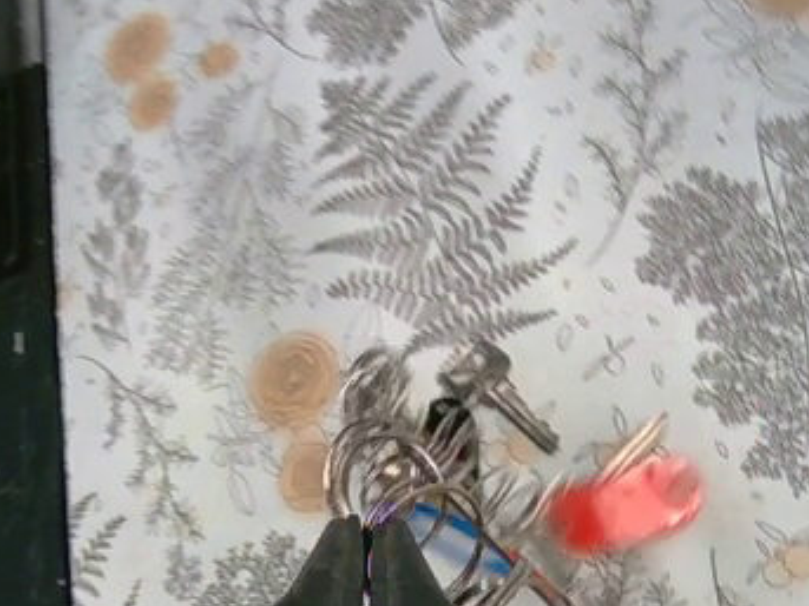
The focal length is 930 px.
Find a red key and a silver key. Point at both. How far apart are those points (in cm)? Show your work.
Red key: at (604, 515), depth ≈ 29.9 cm
Silver key: at (475, 378), depth ≈ 33.4 cm
Offset in the image plane ≈ 6.0 cm
Depth offset = 33.4 − 29.9 = 3.5 cm
Straight-line distance = √(offset in the image plane² + depth offset²) = √(6.0² + 3.5²) = 6.9 cm
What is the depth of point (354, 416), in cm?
34.6
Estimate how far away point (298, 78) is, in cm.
41.3
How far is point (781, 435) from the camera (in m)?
0.287
